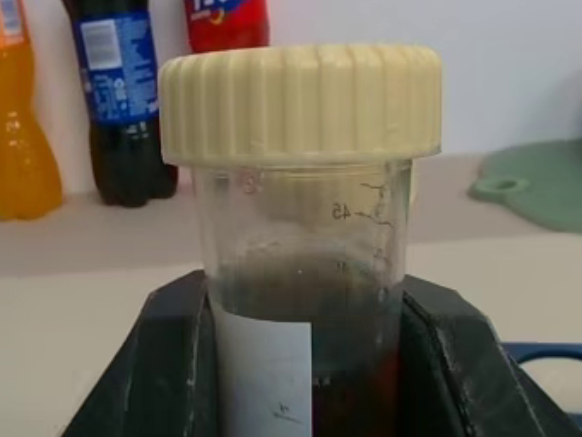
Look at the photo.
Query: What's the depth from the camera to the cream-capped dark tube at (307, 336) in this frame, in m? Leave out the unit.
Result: 0.075
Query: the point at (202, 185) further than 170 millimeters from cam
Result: Nope.
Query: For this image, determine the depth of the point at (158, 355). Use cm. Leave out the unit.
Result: 7.1
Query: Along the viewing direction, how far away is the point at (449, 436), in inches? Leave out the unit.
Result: 2.6
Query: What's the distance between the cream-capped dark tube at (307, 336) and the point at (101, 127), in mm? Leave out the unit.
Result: 467
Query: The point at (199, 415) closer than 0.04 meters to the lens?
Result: Nope.
